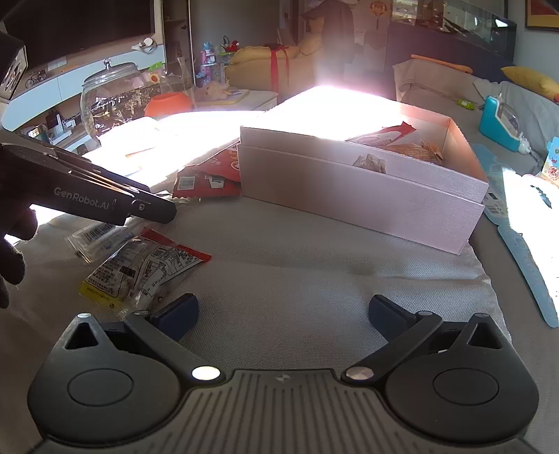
Q1. How far is the surface at (249, 183) from me, looking through this camera?
A1. 22.8 cm.

Q2. Based on this photo, what's the distance between the surface at (206, 94) and the surface at (331, 310)?
A2. 108.2 cm.

Q3. For this photo, is the surface at (206, 94) or the surface at (269, 361) closer to the camera?
A3. The surface at (269, 361).

Q4. How much is the distance from the surface at (479, 154) to the surface at (479, 222)?
A4. 37.2 cm.

Q5. The surface at (112, 122) — depth?
A5. 64.1 cm.

Q6. distance from camera to the surface at (479, 222)?
A6. 35.7 cm.

Q7. the depth at the surface at (479, 154)?
A7. 56.5 cm.

Q8. How distant is the surface at (269, 361) from the surface at (112, 122)?
A8. 86.0 cm.

